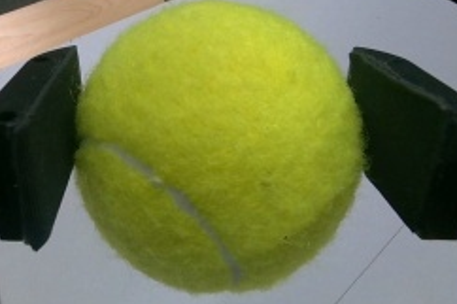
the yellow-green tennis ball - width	6.6 cm.
